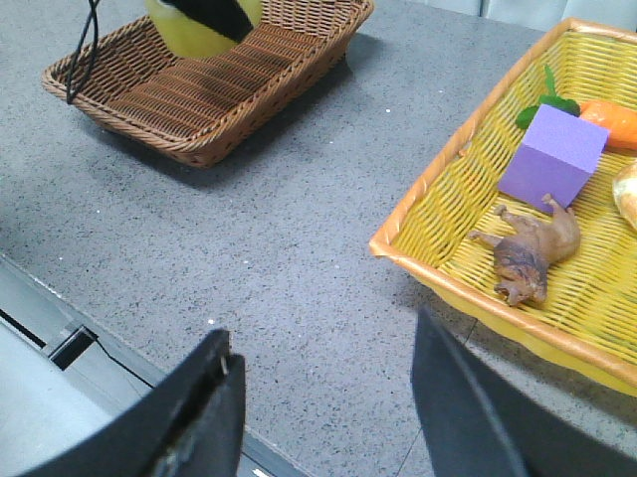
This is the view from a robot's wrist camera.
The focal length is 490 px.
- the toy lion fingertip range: 0.292 m.
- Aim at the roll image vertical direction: Up.
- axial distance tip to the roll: 0.401 m.
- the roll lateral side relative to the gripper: Left.
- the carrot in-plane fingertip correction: 0.267 m to the right, 0.001 m up.
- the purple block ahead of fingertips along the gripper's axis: 0.294 m.
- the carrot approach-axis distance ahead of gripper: 0.362 m.
